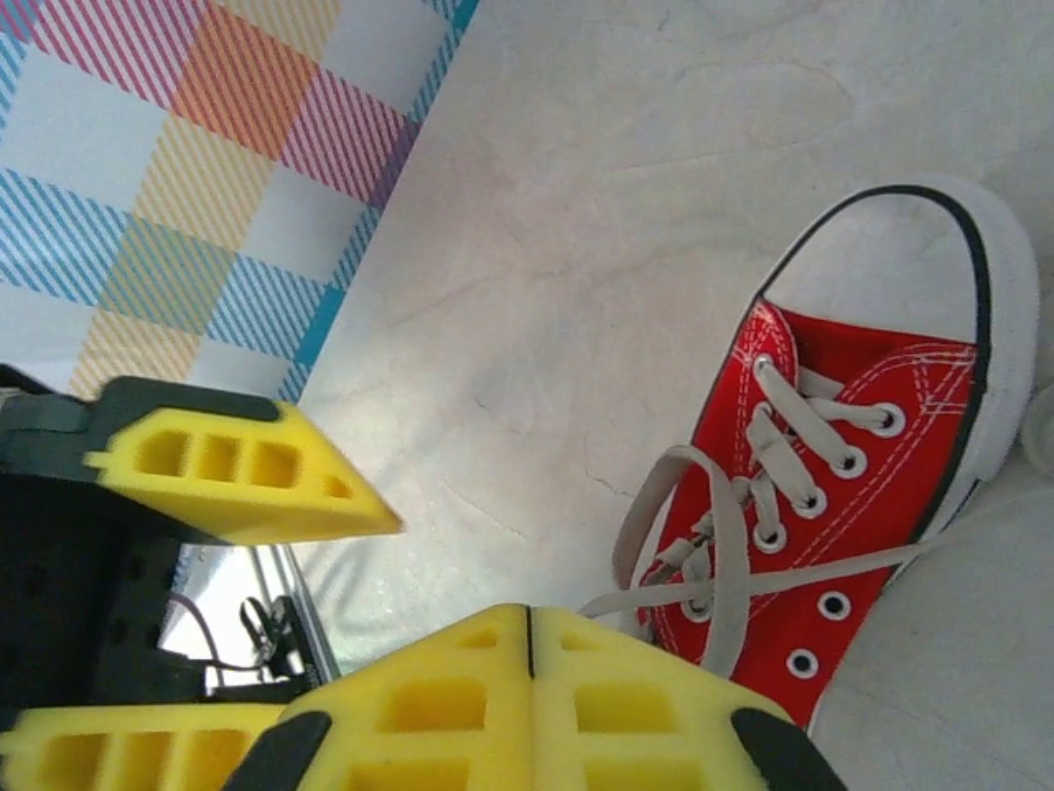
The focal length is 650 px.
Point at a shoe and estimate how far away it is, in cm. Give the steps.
Pixel: (873, 386)
Edge pixels: (723, 365), (961, 506)
Size in the image = sqrt((961 - 723)**2 + (506 - 365)**2) = 277 px
True size ~ 8.5 cm
Distance from the camera = focal length * true size / size in the image = 650 * 8.5 / 277 = 19.9 cm
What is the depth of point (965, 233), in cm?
17.4
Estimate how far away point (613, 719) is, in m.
0.07
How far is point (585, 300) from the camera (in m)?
0.34
